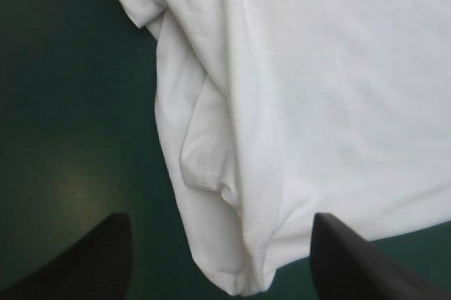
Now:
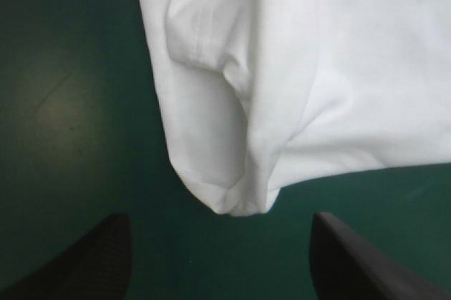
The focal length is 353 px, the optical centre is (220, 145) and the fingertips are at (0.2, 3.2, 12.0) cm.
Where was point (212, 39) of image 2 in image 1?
[212, 172]
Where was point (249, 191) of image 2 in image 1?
[250, 276]
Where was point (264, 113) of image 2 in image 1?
[251, 219]
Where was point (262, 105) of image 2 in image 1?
[248, 214]
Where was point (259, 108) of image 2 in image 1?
[247, 217]
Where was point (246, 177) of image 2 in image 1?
[247, 265]
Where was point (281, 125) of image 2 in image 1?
[264, 226]
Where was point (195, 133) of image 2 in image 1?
[208, 235]
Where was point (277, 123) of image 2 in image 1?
[260, 225]
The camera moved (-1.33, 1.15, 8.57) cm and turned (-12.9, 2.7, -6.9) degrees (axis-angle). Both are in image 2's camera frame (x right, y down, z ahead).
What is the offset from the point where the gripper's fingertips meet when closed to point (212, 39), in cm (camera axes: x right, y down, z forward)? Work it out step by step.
Same point in image 1: (212, 172)
Lens distortion: small
Without the rotation = (212, 172) rotated by (12.9, -2.7, 6.9) degrees = (197, 90)
Parallax in y = 90 - 39 = 51 px
Pixels from centre = 90 - 145 = -55 px
Depth = (focal length * move down - pixels from centre * move ahead) / parallax = (353 * 1.15 - (-55) * 8.57) / 51 = (405.95 - (-471.35)) / 51 = 877.3 / 51 = 17.2 cm
Right of the camera = (x - centre x) * depth / focal length = (212 - 220) * 17.2 / 353 = -0.4 cm
Down from the camera = (y - centre y) * depth / focal length = (39 - 145) * 17.2 / 353 = -5.2 cm
From the fingertips = (right, down, depth) - fingertips = (-0.4, -5.2, 17.2) - (0.2, 3.2, 12.0) = (-0.6, -8.4, 5.2) cm
If I closed now, would that point be between the fingertips? no
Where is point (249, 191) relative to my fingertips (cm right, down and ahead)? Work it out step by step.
Same point in image 1: (250, 276)
Lens distortion: small
Without the rotation = (250, 276) rotated by (12.9, -2.7, 6.9) degrees = (222, 193)
Parallax in x = 222 - 249 = -27 px
Pixels from centre = 222 - 220 = 2 px
Depth = (focal length * move right - pixels from centre * move ahead) / parallax = (353 * (-1.33) - 2 * 8.57) / (-27) = (-469.49 - 17.14) / (-27) = -486.63 / (-27) = 18.0 cm
Right of the camera = (x - centre x) * depth / focal length = (249 - 220) * 18.0 / 353 = 1.5 cm
Down from the camera = (y - centre y) * depth / focal length = (191 - 145) * 18.0 / 353 = 2.3 cm
From the fingertips = (right, down, depth) - fingertips = (1.5, 2.3, 18.0) - (0.2, 3.2, 12.0) = (1.3, -0.9, 6.0) cm
If I closed now, would that point be between the fingertips? no
